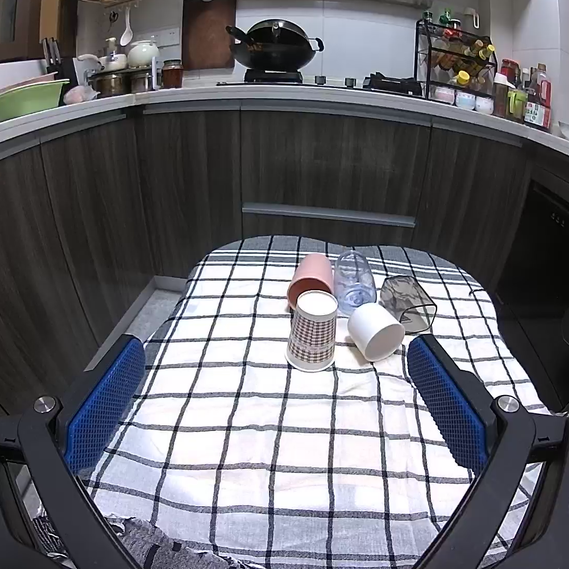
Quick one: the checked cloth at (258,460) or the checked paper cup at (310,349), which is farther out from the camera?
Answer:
The checked paper cup.
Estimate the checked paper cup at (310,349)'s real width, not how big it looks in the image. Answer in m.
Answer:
Roughly 0.057 metres.
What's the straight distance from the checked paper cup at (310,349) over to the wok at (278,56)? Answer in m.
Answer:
Roughly 1.022 metres.
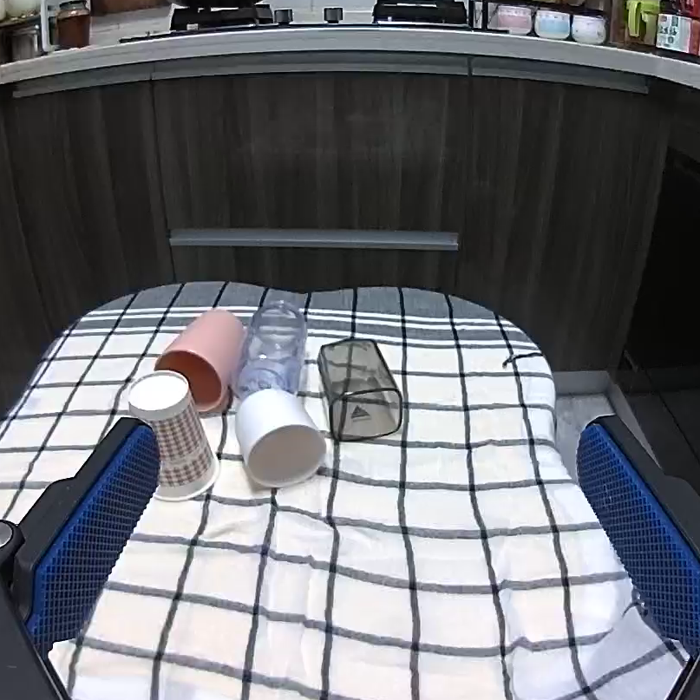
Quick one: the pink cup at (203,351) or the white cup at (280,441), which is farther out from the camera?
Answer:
The pink cup.
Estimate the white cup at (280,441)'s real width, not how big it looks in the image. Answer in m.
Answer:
Roughly 0.063 metres.
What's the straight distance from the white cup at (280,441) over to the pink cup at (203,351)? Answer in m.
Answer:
Roughly 0.133 metres.
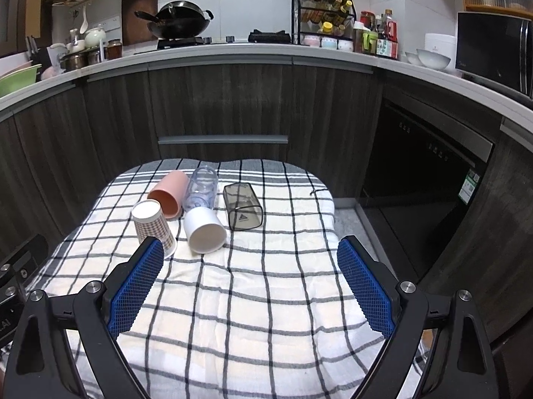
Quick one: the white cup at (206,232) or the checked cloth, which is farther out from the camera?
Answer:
The white cup.
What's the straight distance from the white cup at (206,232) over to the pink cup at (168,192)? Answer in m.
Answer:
Roughly 0.127 metres.
